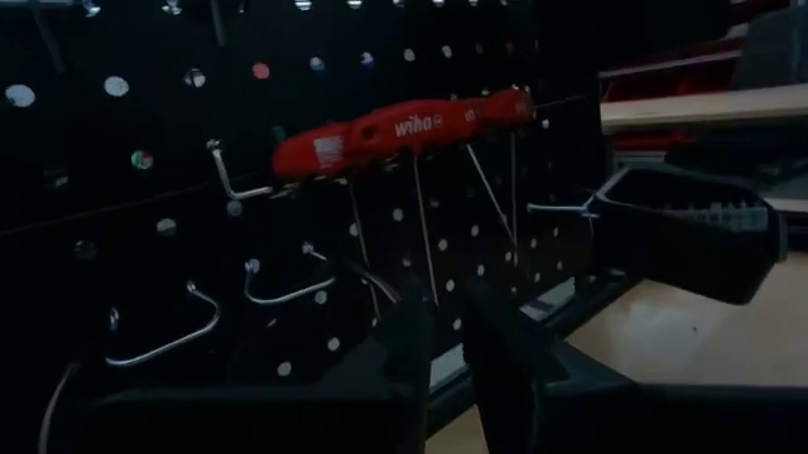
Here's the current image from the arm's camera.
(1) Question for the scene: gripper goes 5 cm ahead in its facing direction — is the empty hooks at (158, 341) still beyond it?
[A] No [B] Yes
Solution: B
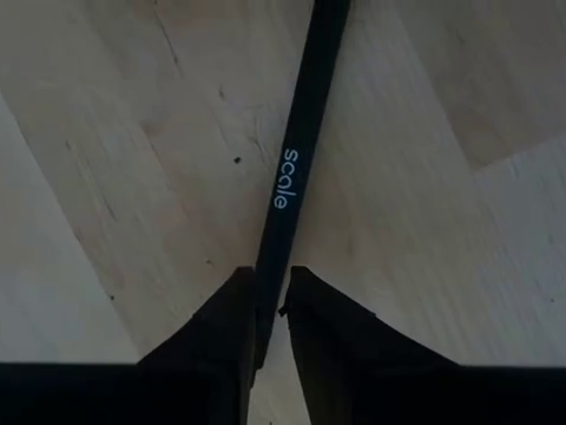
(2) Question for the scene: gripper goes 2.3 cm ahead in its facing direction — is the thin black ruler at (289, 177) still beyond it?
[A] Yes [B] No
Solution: B
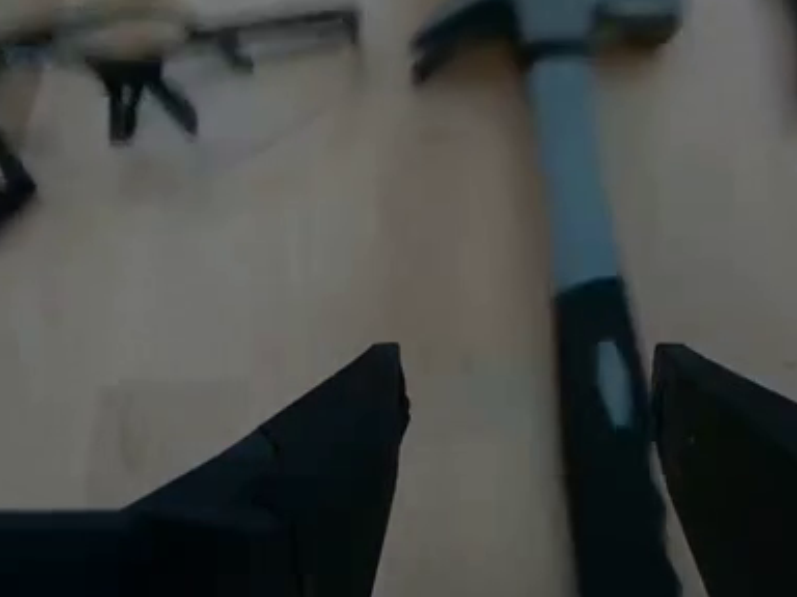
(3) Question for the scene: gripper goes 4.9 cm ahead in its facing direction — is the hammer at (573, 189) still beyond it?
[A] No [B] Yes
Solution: B
